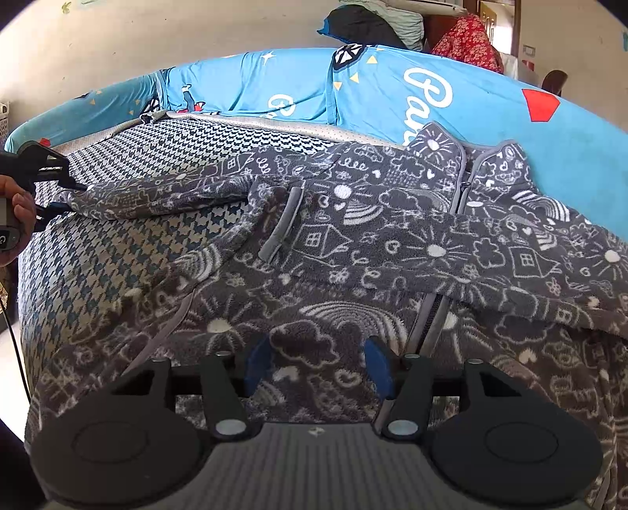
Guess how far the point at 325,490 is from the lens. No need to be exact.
The point at 325,490 sits about 4 centimetres away.
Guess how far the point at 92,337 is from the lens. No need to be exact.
The point at 92,337 sits about 15 centimetres away.
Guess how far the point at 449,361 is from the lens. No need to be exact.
The point at 449,361 sits about 15 centimetres away.
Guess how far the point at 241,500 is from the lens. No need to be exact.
The point at 241,500 sits about 4 centimetres away.
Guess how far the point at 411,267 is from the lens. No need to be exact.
The point at 411,267 sits about 20 centimetres away.
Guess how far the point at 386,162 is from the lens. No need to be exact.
The point at 386,162 sits about 32 centimetres away.
